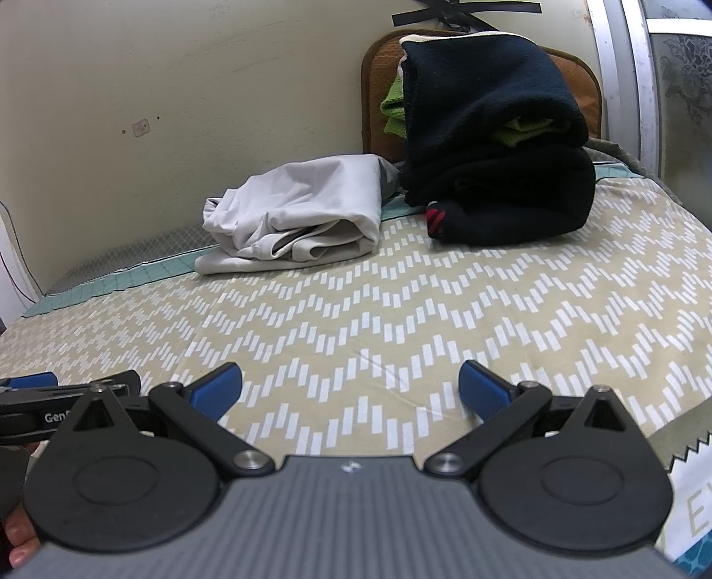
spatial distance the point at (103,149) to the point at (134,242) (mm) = 175
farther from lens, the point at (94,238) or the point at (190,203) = point at (94,238)
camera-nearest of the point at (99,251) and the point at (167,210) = point at (167,210)
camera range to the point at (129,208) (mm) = 438
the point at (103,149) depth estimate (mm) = 389
